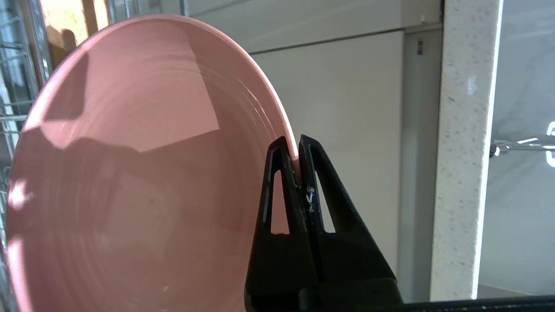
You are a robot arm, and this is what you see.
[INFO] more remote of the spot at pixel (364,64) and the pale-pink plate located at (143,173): The spot at pixel (364,64)
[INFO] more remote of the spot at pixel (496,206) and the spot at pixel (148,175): The spot at pixel (496,206)
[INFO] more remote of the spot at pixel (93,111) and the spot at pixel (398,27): The spot at pixel (398,27)
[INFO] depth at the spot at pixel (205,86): 160 millimeters
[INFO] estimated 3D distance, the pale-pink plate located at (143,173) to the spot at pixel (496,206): 941 millimeters
